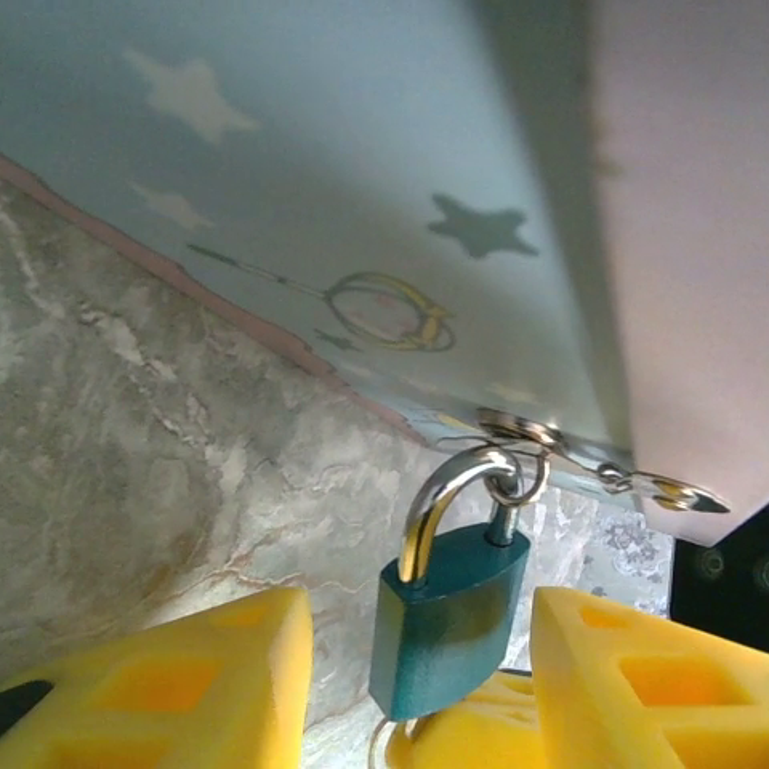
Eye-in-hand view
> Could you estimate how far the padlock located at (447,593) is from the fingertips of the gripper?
0.7 cm
